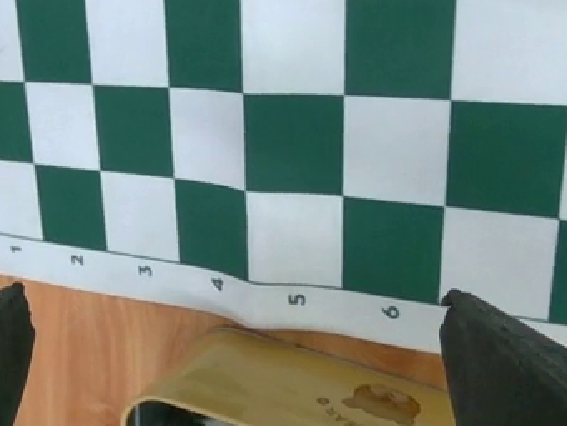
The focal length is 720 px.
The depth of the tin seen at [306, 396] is 0.26 m.
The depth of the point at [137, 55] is 0.28 m.
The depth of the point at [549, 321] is 0.25 m.
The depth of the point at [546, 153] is 0.24 m.
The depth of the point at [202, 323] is 0.31 m.
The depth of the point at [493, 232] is 0.25 m.
